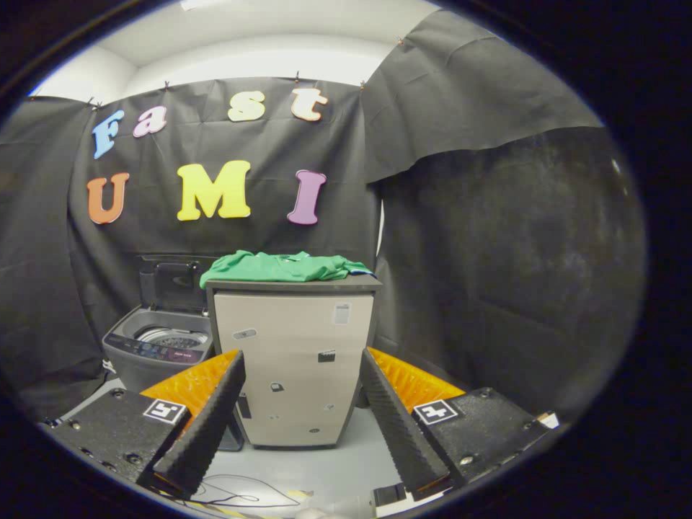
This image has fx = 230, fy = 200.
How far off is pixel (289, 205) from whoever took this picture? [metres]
1.034
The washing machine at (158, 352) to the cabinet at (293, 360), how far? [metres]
0.388
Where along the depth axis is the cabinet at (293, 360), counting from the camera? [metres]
0.513
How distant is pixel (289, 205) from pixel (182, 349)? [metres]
0.829
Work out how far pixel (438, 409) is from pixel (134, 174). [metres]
1.399
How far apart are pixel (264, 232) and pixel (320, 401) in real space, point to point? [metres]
0.843
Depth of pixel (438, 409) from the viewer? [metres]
0.072
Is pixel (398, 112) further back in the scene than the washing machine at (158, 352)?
Yes.
